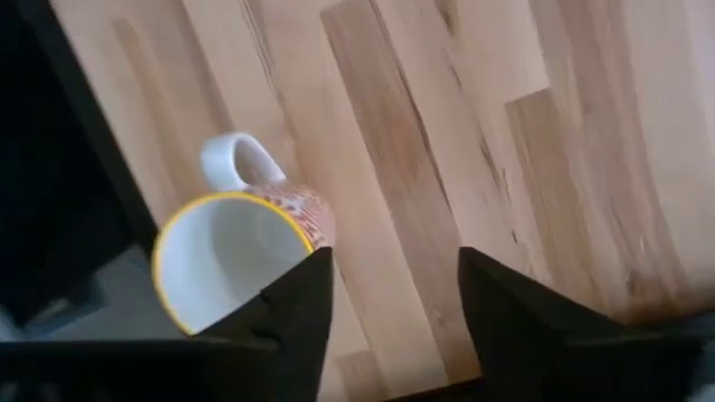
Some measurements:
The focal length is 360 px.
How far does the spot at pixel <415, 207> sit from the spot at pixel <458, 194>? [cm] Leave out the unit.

3.3

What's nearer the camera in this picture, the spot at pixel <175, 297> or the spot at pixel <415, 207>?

spot at pixel <175, 297>

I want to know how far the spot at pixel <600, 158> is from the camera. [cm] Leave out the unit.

25.1

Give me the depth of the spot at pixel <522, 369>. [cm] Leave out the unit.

7.1

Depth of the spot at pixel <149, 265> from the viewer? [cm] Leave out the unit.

31.4

